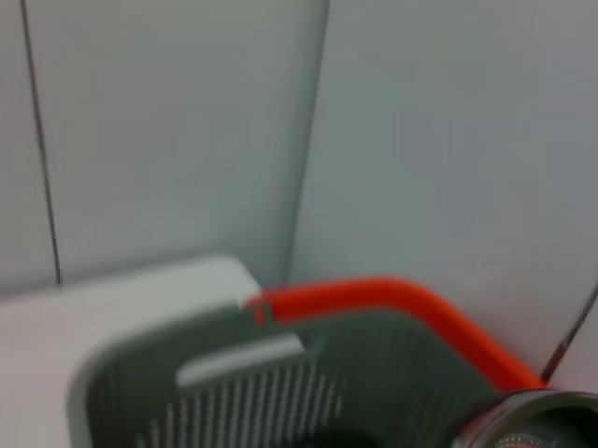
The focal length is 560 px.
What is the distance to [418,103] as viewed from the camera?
495 mm

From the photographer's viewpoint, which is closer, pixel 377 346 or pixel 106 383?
pixel 106 383

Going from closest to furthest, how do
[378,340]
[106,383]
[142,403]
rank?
1. [106,383]
2. [142,403]
3. [378,340]

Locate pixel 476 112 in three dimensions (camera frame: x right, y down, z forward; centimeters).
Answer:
(13.3, -8.8, 43.9)

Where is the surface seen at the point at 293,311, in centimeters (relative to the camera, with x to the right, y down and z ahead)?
(-0.8, 6.0, 39.8)

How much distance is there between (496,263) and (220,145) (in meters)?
0.342

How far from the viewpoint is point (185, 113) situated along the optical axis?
603 millimetres

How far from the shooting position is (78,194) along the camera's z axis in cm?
60.2

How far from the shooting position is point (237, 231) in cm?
73.8

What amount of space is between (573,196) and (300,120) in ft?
1.207

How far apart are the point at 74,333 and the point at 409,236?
1.157 feet

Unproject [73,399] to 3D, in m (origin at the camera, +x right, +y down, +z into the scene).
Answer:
(-0.118, 0.089, 0.293)

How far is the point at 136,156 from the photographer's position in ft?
1.992

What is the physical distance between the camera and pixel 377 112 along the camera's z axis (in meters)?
0.547

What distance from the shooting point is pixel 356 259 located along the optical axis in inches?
24.80

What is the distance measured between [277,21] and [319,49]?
0.062 m

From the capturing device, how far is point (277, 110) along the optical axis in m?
0.653

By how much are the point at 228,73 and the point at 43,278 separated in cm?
31.1

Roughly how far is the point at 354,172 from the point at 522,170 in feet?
0.713

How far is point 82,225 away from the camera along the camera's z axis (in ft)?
2.055

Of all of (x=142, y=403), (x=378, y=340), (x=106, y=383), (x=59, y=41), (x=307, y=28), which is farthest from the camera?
(x=307, y=28)

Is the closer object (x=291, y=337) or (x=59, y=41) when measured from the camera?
(x=291, y=337)

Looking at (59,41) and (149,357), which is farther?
(59,41)
